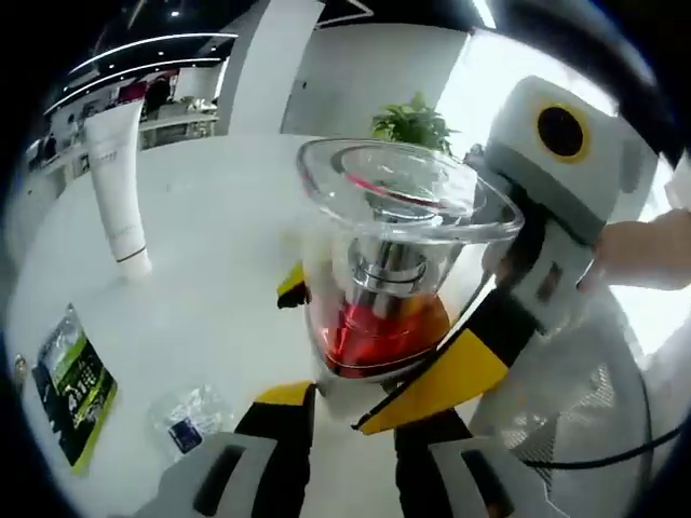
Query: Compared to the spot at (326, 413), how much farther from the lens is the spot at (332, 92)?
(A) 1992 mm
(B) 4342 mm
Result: (A)
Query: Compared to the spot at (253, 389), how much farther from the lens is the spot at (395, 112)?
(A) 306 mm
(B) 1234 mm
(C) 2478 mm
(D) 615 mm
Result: (D)
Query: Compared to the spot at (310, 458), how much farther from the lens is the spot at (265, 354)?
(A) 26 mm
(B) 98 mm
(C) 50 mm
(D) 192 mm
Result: (C)
